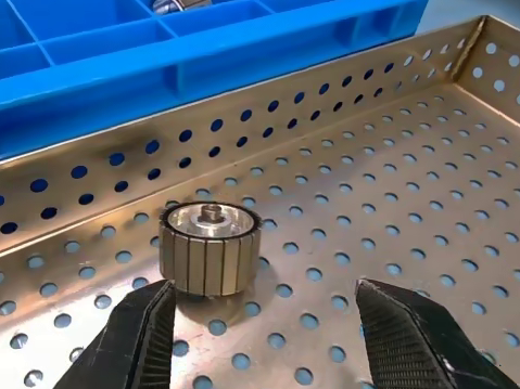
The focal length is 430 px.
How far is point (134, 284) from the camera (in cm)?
15.7
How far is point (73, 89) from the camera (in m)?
0.134
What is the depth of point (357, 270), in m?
0.169
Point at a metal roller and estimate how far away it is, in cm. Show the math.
Location: (207, 238)
Edge pixels: (160, 249), (258, 249)
Span in pixels = 258 − 160 = 98 px
True span ≈ 3.3 cm
Depth = focal length × true span ÷ span in pixels = 430 × 3.3 ÷ 98 = 14.5 cm
